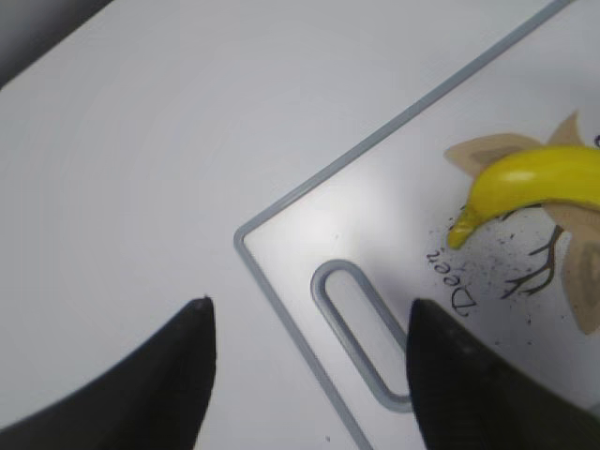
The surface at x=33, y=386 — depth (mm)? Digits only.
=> 377
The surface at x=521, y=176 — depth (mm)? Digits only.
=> 271
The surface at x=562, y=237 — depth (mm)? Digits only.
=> 291
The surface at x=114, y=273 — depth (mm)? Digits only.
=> 365
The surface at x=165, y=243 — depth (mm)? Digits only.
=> 357
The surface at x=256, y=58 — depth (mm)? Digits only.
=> 348
